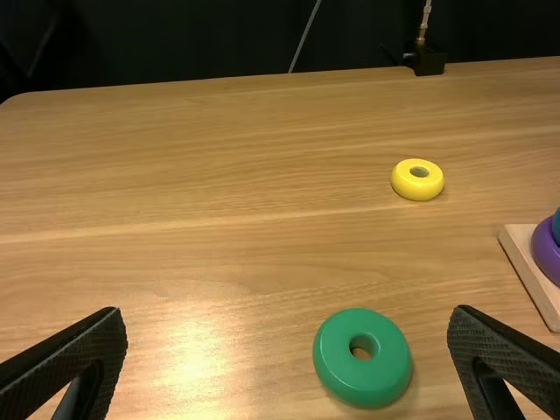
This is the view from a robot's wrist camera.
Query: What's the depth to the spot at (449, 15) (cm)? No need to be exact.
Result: 63
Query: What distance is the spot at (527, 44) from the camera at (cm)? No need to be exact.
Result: 68
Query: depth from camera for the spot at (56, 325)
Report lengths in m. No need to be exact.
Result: 0.24
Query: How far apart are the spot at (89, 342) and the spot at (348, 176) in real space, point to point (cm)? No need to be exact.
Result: 31
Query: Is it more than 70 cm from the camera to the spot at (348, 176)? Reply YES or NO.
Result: NO
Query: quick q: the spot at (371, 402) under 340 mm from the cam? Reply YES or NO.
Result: YES
